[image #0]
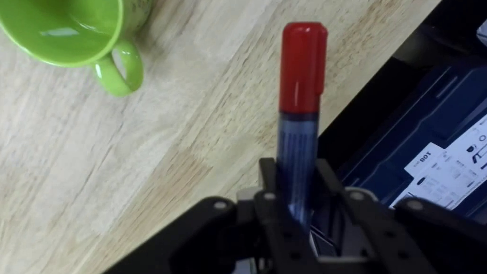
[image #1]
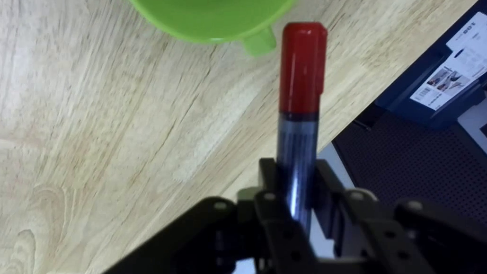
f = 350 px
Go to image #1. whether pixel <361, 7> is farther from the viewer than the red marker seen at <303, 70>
Yes.

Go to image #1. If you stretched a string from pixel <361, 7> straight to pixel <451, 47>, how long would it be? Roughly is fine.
Approx. 18in.

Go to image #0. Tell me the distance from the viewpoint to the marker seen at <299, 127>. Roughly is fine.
Approx. 6in.

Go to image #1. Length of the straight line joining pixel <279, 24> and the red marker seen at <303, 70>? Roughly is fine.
Approx. 6in.

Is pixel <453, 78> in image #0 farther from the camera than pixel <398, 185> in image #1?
No.

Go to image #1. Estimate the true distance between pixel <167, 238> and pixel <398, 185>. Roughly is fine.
Approx. 36in.

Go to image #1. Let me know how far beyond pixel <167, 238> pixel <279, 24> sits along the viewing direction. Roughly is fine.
Approx. 7in.

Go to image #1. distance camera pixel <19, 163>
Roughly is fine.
Approx. 13in.

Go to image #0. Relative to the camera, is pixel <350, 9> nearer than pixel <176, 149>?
Yes.

